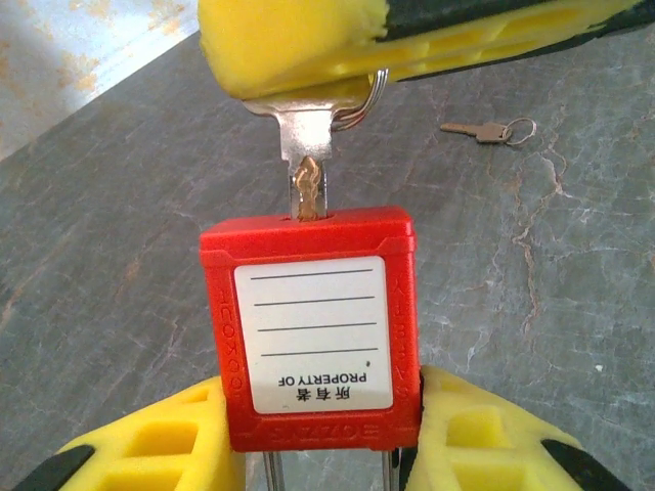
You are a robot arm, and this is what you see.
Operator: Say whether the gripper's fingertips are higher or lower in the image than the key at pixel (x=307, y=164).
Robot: lower
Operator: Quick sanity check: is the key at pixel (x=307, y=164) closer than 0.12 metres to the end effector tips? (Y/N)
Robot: Y
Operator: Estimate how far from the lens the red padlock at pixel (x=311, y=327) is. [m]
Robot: 0.075
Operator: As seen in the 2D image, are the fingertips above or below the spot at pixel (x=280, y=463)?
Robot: above
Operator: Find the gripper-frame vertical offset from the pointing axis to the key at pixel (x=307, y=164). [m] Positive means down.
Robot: -0.052
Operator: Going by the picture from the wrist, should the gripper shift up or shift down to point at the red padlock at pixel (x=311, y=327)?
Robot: up
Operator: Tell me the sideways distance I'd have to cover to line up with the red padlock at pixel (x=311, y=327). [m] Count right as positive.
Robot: -0.003
